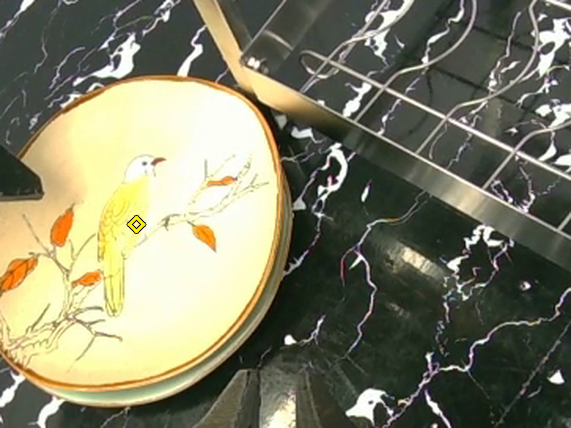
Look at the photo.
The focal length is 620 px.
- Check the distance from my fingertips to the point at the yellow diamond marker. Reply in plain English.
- It's 246mm.
